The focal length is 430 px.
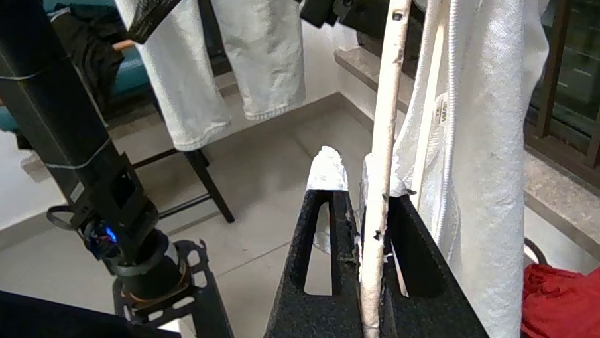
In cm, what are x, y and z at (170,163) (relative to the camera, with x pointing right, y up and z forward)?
(-54.1, 2.6, 182.2)

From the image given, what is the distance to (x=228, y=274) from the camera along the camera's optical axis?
4.215ft

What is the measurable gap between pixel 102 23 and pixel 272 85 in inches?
18.64

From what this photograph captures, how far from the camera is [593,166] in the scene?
0.830 m

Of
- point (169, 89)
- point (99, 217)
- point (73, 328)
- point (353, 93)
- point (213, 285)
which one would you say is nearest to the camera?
point (73, 328)

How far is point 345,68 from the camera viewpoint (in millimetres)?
1682

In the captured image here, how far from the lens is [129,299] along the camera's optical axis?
24.93 inches

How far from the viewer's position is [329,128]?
1.772 meters

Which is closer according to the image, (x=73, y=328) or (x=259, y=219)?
(x=73, y=328)

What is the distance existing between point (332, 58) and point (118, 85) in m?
0.932

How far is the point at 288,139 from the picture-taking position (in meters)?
1.777

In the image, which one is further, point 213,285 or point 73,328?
point 213,285

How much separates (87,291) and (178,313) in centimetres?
91.8

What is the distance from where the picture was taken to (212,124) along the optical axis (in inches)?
40.32

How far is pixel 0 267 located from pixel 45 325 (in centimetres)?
159.6

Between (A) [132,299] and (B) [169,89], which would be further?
(B) [169,89]

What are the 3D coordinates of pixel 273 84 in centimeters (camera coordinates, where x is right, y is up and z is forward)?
(-6.4, 20.6, 105.3)

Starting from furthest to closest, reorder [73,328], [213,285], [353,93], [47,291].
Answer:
[353,93], [47,291], [213,285], [73,328]

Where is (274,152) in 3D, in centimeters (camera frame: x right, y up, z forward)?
(-10.3, 6.7, 172.1)

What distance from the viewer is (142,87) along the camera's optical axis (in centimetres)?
112.0

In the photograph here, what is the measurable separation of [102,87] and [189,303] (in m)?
0.654

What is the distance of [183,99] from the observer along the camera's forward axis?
0.948m

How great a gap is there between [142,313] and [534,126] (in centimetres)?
88.9
